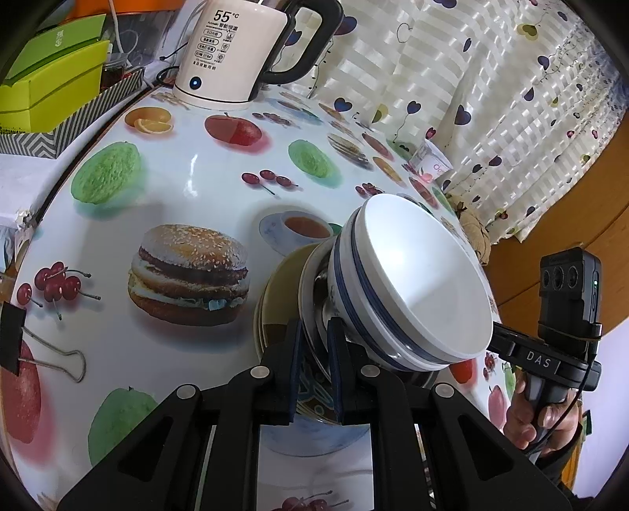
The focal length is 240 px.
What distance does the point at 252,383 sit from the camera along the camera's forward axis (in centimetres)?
7.1

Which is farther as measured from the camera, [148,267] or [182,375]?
[148,267]

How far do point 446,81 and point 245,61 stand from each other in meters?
0.55

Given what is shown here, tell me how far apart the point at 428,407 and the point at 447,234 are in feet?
0.45

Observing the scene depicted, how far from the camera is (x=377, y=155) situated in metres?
0.50

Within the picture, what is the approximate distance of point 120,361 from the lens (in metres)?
0.11

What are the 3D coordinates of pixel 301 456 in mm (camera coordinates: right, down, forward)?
(-8, 138, 132)

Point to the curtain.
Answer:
[491,98]

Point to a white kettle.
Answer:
[236,50]

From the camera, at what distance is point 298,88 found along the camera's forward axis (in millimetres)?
482

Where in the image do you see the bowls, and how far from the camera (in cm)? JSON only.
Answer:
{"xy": [417, 283], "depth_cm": 16.1}

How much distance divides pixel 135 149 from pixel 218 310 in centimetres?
19.8

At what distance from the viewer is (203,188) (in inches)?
8.19

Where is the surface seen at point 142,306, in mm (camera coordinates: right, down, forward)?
(-117, 29, 134)

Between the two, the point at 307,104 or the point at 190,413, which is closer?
the point at 190,413

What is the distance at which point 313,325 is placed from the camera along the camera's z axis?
12.6 centimetres

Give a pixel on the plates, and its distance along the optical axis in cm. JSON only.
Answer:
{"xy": [274, 298], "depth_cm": 15.3}

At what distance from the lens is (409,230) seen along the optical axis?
0.513 feet

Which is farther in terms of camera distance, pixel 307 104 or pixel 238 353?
pixel 307 104

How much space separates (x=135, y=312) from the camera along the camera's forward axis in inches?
5.08

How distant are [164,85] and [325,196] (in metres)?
0.35
